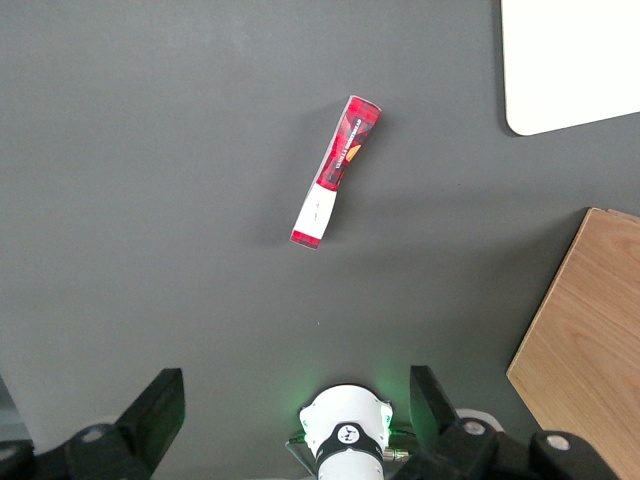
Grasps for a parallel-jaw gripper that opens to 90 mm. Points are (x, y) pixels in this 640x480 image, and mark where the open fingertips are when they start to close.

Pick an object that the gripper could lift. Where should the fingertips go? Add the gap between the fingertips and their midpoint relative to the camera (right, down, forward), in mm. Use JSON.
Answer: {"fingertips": [[311, 167], [346, 182]], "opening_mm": 53, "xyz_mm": [8, -97, 537]}

